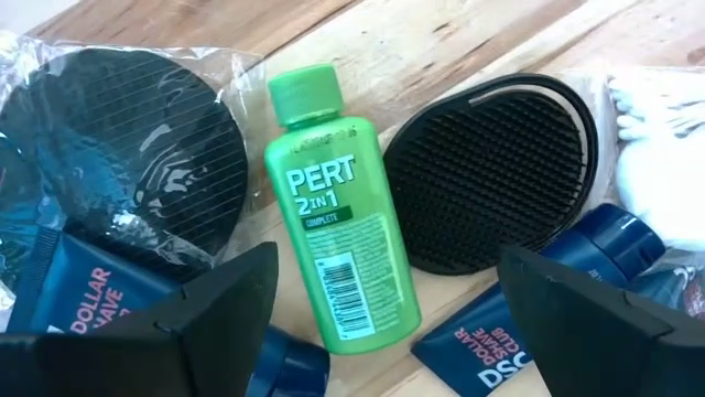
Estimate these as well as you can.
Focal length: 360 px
Which way, rightward or leftward in the camera's view, must the green bottle at [335, 221] be slid to knock into the black brush disc at [497, 175]?
rightward
Suppose the picture is spun 180°: on which side of the wrapped black disc at [121, 154] does the black brush disc at [497, 175] land, left or right?
left
Turning the picture 90 degrees clockwise into portrait, which half would hold the wrapped black disc at [121, 154], the bottom or top?
top
